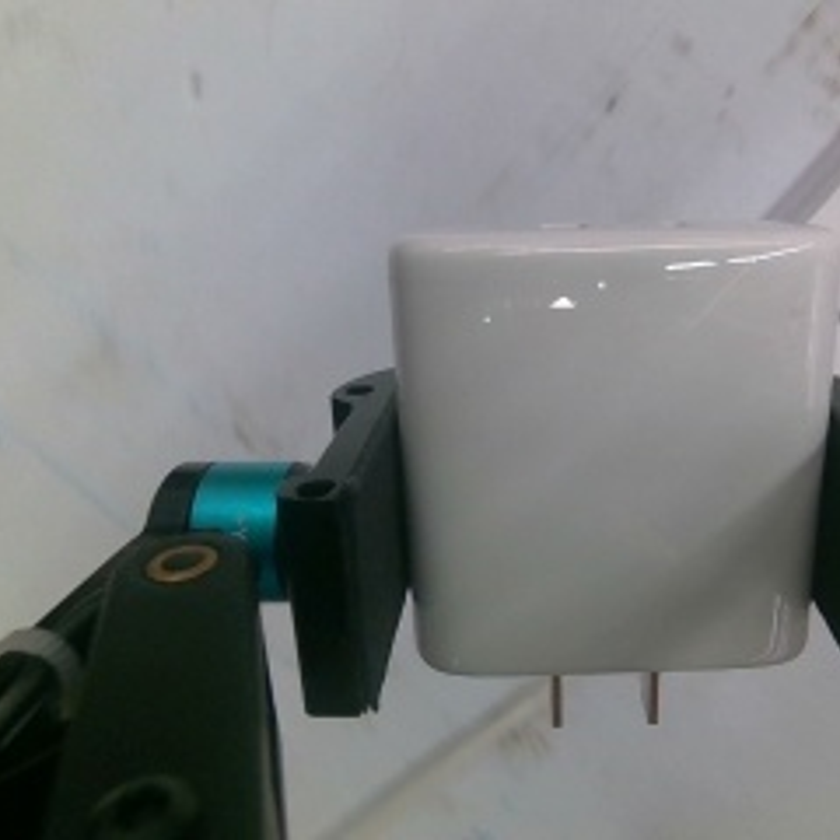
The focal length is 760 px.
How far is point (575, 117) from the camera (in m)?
0.27
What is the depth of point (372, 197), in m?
0.27
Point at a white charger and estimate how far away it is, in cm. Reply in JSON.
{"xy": [617, 351], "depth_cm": 8.2}
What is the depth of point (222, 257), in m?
0.28
